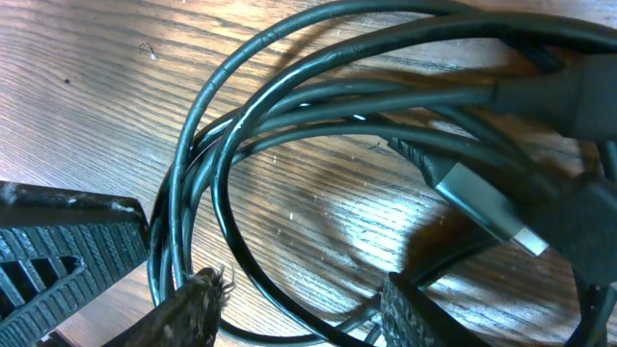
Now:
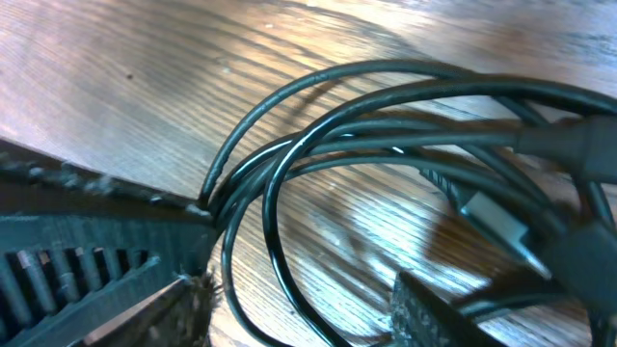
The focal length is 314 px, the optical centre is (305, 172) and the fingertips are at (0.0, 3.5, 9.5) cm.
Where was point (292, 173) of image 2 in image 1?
[241, 155]
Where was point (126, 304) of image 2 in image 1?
[58, 315]
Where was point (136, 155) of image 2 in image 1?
[90, 162]
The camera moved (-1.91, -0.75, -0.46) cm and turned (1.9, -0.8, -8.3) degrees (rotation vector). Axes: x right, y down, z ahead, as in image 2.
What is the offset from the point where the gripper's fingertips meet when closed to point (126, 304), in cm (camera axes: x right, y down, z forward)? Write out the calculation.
Match in image 1: (58, 315)
Lens distortion: small
Corrected for the turn = (58, 315) rotated by (-1.9, 0.8, 8.3) degrees = (43, 289)
Shift in x = 43 - 126 = -83 px
Pixels from centre = 43 - 305 = -262 px
Depth = (focal length * move right - pixels from centre * move ahead) / shift = (314 * (-1.91) - (-262) * (-0.46)) / (-83) = (-599.74 - 120.52) / (-83) = -720.26 / (-83) = 8.7 cm
Right of the camera = (x - centre x) * depth / focal length = (126 - 305) * 8.7 / 314 = -5.0 cm
Down from the camera = (y - centre y) * depth / focal length = (304 - 172) * 8.7 / 314 = 3.7 cm
From the fingertips = (right, down, depth) - fingertips = (-5.0, 3.7, 8.7) - (0.0, 3.5, 9.5) = (-5.0, 0.2, -0.8) cm
Between the fingers? maybe
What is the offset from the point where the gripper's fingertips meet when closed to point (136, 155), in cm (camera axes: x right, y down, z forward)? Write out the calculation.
Match in image 1: (90, 162)
Lens distortion: small
Corrected for the turn = (90, 162) rotated by (-1.9, 0.8, 8.3) degrees = (100, 142)
Shift in x = 100 - 136 = -36 px
Pixels from centre = 100 - 305 = -205 px
Depth = (focal length * move right - pixels from centre * move ahead) / shift = (314 * (-1.91) - (-205) * (-0.46)) / (-36) = (-599.74 - 94.3) / (-36) = -694.04 / (-36) = 19.3 cm
Right of the camera = (x - centre x) * depth / focal length = (136 - 305) * 19.3 / 314 = -10.4 cm
Down from the camera = (y - centre y) * depth / focal length = (155 - 172) * 19.3 / 314 = -1.0 cm
From the fingertips = (right, down, depth) - fingertips = (-10.4, -1.0, 19.3) - (0.0, 3.5, 9.5) = (-10.4, -4.5, 9.8) cm
Between the fingers? no
